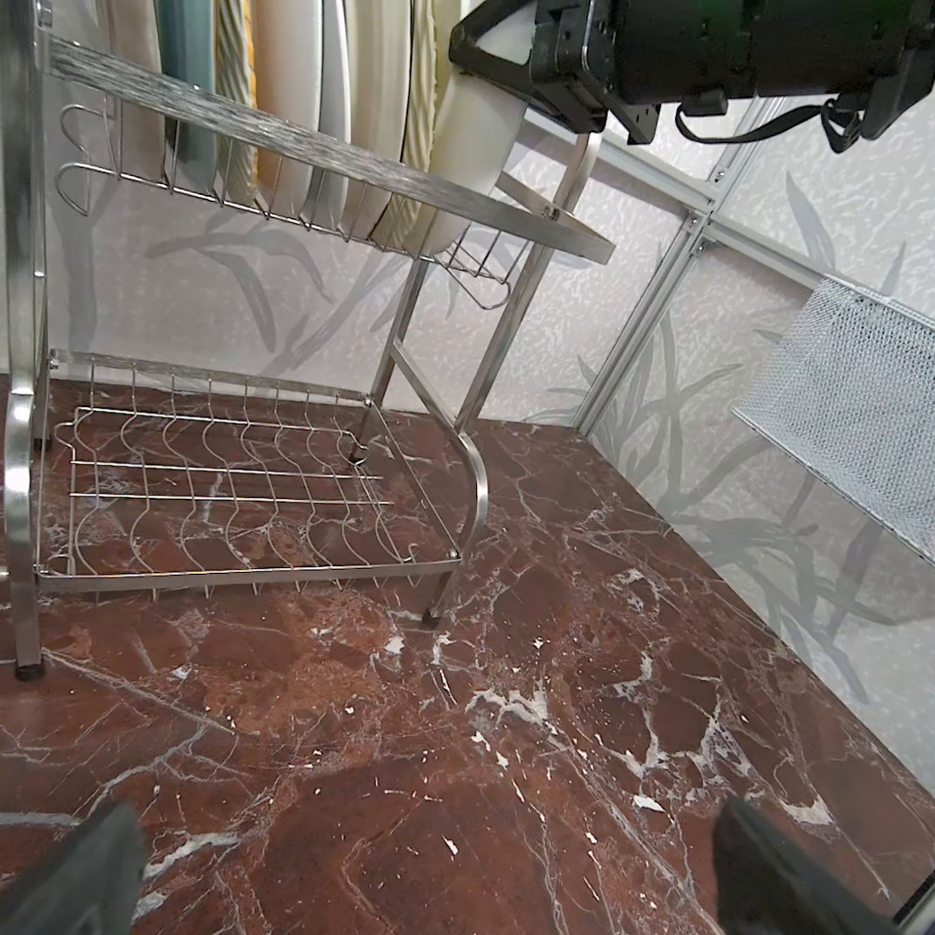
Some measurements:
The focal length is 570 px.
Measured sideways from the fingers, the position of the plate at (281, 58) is 6.0 cm to the left.
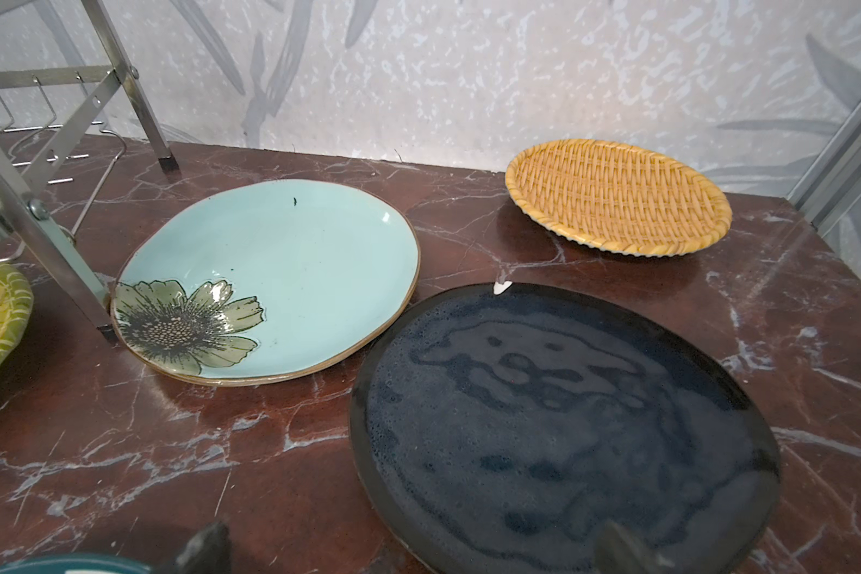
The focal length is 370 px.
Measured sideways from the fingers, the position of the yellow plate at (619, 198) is 19.3 cm to the right.
